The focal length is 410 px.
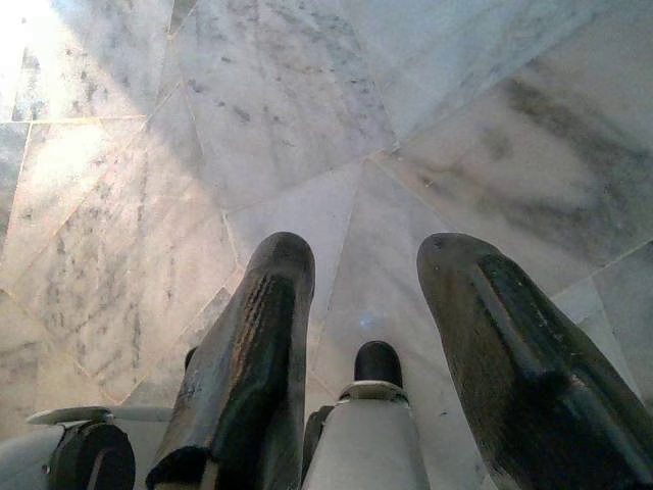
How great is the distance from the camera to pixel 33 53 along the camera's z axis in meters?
0.811

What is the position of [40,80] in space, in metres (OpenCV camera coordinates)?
(-0.562, -0.315, 0.802)

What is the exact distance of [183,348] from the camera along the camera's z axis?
0.695 m

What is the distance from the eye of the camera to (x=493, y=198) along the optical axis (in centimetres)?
64.0

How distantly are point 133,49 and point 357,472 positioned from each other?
84.0cm

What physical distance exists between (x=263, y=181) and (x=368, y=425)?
0.532m

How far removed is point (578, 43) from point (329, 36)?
0.397m

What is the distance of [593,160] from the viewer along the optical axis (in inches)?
24.51

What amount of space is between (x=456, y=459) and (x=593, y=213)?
1.381 feet

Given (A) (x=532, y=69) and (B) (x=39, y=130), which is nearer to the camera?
(A) (x=532, y=69)

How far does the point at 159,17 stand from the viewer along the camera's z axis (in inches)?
30.20

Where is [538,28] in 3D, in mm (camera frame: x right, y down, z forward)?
(337, -339, 651)

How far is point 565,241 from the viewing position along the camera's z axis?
61.8 centimetres

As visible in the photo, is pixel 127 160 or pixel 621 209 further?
pixel 127 160

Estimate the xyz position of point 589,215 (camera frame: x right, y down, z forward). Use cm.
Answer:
(39.5, -3.8, 61.7)

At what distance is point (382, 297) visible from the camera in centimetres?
65.1

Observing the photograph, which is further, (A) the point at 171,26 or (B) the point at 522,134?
(A) the point at 171,26

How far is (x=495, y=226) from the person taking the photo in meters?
0.635

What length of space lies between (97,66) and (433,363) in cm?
81.0

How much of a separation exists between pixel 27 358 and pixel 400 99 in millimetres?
807

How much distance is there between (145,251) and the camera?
2.383 feet
